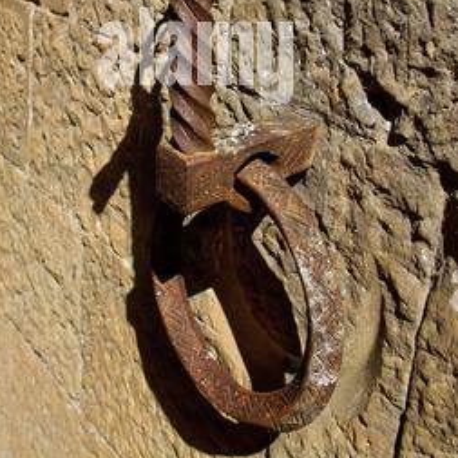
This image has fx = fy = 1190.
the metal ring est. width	0.169 m
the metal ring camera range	0.784 m
